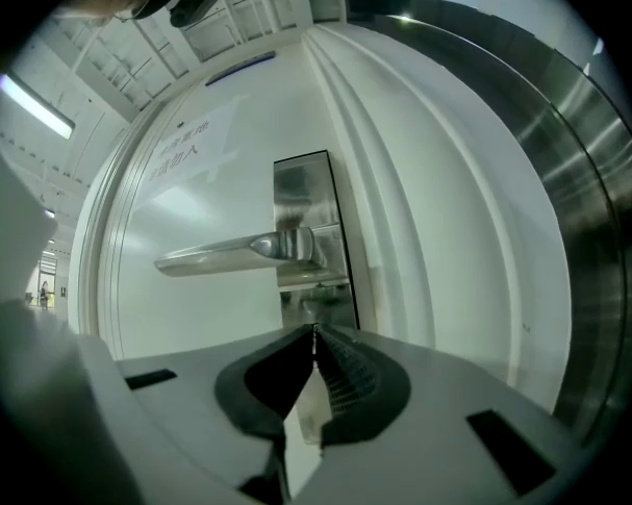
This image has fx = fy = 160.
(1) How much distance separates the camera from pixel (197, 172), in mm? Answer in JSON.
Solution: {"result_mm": 213}
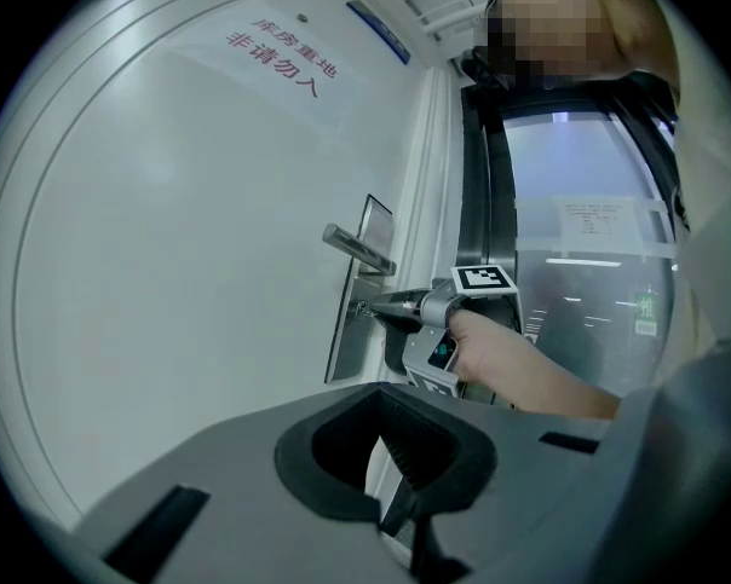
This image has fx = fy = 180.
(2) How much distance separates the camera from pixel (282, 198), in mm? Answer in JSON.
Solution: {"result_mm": 209}
